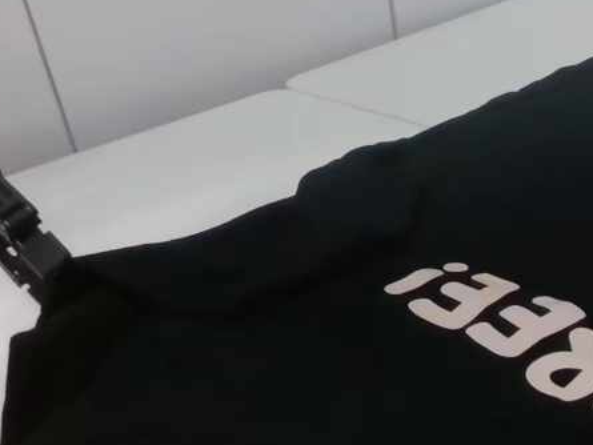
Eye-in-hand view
**Who is nearer to the camera, the spot at (x=3, y=296) or the spot at (x=523, y=300)? Answer in JSON.**
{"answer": "spot at (x=523, y=300)"}

**Quick check: how far is the spot at (x=289, y=292) from the spot at (x=523, y=300) in centimeters? A rough figure will do. Answer in JSON.**
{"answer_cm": 13}

**What is the distance between the camera and the spot at (x=588, y=197) in centimeters? A rough figure will do. Answer in JSON.**
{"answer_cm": 49}

**Quick one: depth of the spot at (x=437, y=215) in centimeters? A rough figure will do. Answer in JSON.**
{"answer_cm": 51}

**Quick check: how far is the spot at (x=163, y=417) from the spot at (x=284, y=193) in centimeters? A rough figure will do. Answer in JSON.**
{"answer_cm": 26}

**How far does the camera sit from the spot at (x=163, y=417) in centimeters? A rough figure will do. Answer in JSON.**
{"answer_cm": 38}

**What's the camera's distance to the spot at (x=284, y=193) in centimeters? A rough figure will do. Answer in JSON.**
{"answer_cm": 61}

**From the camera, how far is the spot at (x=289, y=292) in centimeters? A rough figure will do. Answer in JSON.**
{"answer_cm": 46}

